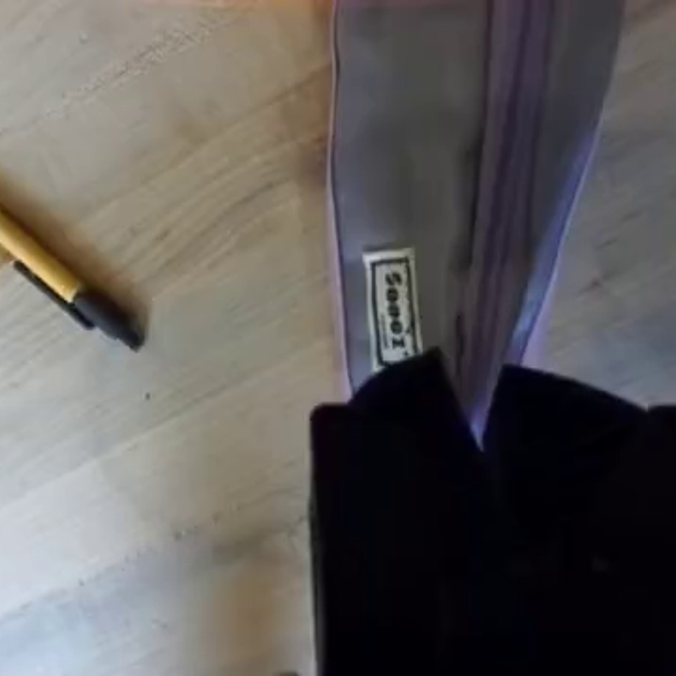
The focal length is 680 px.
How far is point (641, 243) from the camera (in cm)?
25.2
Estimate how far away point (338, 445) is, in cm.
15.5
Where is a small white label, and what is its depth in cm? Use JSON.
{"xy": [395, 310], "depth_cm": 20.0}
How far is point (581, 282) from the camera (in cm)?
25.7
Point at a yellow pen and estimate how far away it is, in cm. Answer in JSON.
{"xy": [6, 233], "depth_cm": 28.7}
